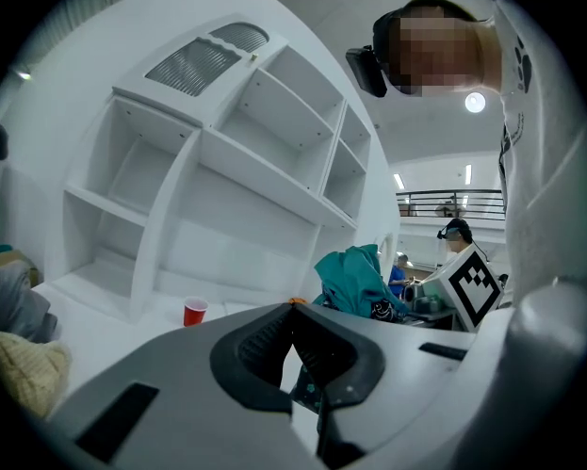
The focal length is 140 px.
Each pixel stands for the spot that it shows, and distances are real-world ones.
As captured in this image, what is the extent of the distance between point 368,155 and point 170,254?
109.6 cm

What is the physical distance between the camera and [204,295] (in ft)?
1.670

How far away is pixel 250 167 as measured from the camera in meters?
0.411

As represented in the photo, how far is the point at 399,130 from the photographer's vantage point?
339.5 centimetres

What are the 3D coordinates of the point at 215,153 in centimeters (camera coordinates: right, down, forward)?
(-24.4, -25.4, 37.8)

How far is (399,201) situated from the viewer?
3.748 metres

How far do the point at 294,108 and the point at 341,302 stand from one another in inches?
26.37

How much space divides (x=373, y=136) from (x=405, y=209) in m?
3.311

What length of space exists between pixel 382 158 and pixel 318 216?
1.454m

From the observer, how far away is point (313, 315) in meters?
0.088

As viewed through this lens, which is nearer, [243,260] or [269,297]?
[243,260]

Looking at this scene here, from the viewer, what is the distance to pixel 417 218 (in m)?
3.199

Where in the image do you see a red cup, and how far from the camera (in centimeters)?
(194, 311), 31.6 centimeters

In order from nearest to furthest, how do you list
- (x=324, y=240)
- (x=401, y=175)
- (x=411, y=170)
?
(x=324, y=240), (x=411, y=170), (x=401, y=175)

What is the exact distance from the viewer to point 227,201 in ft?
1.821

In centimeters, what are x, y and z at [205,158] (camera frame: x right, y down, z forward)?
(-31.1, -27.3, 42.5)

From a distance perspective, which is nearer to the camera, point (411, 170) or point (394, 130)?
point (394, 130)

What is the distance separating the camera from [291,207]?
67.8 cm
